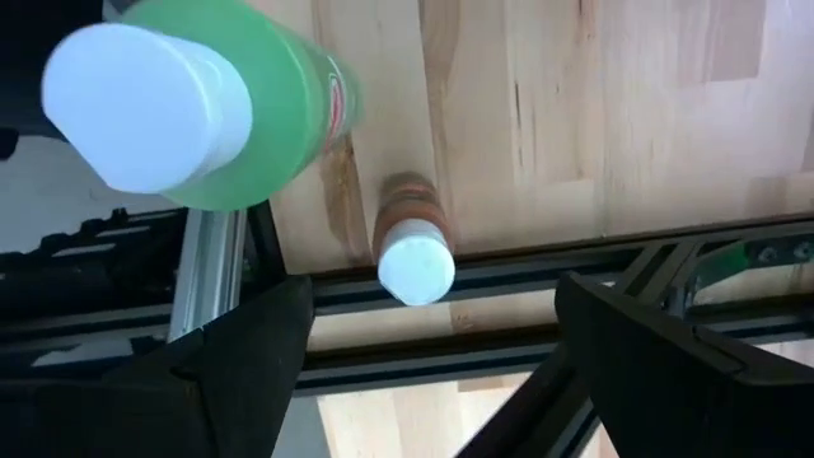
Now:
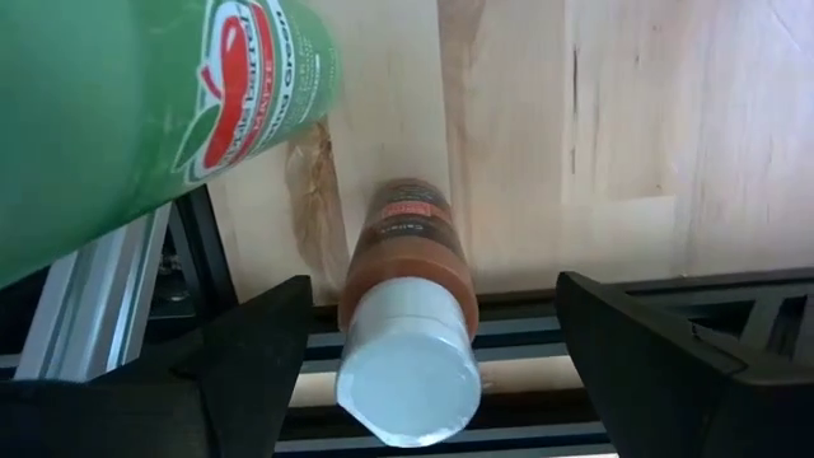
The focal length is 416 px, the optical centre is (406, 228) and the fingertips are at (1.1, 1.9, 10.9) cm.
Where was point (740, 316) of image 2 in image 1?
[633, 257]
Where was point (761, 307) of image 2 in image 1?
[646, 251]
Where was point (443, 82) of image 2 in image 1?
[429, 106]
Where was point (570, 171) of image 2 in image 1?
[519, 164]
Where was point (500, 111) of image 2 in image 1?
[468, 125]
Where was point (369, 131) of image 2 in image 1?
[380, 141]
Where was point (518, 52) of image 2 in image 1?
[478, 86]
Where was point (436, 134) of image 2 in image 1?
[425, 141]
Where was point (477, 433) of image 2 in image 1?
[463, 356]
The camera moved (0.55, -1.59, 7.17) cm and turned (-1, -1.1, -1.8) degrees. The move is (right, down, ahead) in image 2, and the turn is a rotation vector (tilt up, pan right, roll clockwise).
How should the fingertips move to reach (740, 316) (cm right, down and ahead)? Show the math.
In image 1: (633, 257)
Lens distortion: small
With the camera's turn undone = (633, 257) rotated by (1, 1.1, 1.8) degrees = (642, 257)
Disparity in x = 642 − 740 = -98 px
Pixels from centre = 642 − 406 = 236 px
Depth = (focal length × move right − pixels from centre × move ahead) ÷ disparity = (416 × 0.55 − 236 × 7.17) ÷ (-98) = (228.8 − 1692.12) ÷ (-98) = -1463.32 ÷ (-98) = 14.9 cm
Right of the camera ≈ 12.2 cm
Down from the camera ≈ 3.2 cm
Offset = (right, down, depth) − fingertips = (12.2, 3.2, 14.9) − (1.1, 1.9, 10.9) = (11.1, 1.3, 4.0) cm
Between the fingers? no
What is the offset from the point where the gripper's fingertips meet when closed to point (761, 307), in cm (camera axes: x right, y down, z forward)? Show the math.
In image 1: (646, 251)
Lens distortion: small
With the camera's turn undone = (646, 251) rotated by (1, 1.1, 1.8) degrees = (656, 252)
Disparity in x = 656 − 761 = -105 px
Pixels from centre = 656 − 406 = 250 px
Depth = (focal length × move right − pixels from centre × move ahead) ÷ disparity = (416 × 0.55 − 250 × 7.17) ÷ (-105) = (228.8 − 1792.5) ÷ (-105) = -1563.7 ÷ (-105) = 14.9 cm
Right of the camera ≈ 12.9 cm
Down from the camera ≈ 2.9 cm
Offset = (right, down, depth) − fingertips = (12.9, 2.9, 14.9) − (1.1, 1.9, 10.9) = (11.8, 1.0, 4.0) cm
Between the fingers? no
